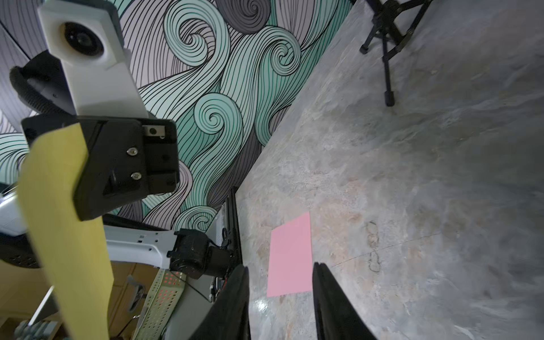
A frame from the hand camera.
Is the yellow paper @ (55, 168) closer to the image's left edge than to its right edge? yes
To move the yellow paper @ (55, 168) toward the middle of the image, do I slide it left or right? right
